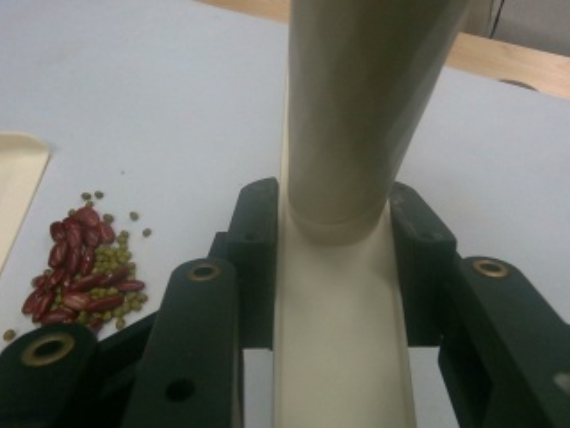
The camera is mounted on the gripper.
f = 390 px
### camera to the surface at column 456, row 353 distance pls
(in centimetres)
Approx. 7.3 centimetres

### Which one is closer to the lens, the surface at column 414, row 311 or the surface at column 139, row 52, in this image?
The surface at column 414, row 311

### Compare the surface at column 553, row 24 with the surface at column 369, row 154: which one is closer to the camera?
The surface at column 369, row 154

### I'd like to know the distance between the surface at column 139, row 52 and the surface at column 414, row 311. (in centimetres)
Approx. 34.3 centimetres

### please estimate depth for the surface at column 150, row 90
(in centimetres)
Approx. 30.5 centimetres

### How far away from the viewer does the surface at column 257, row 312 sit? (in centimetres)
Approx. 8.1 centimetres

### If you stretched a string from the surface at column 257, row 312 straight to the surface at column 553, row 24, how long would it be? (in centimetres)
Approx. 213.5 centimetres

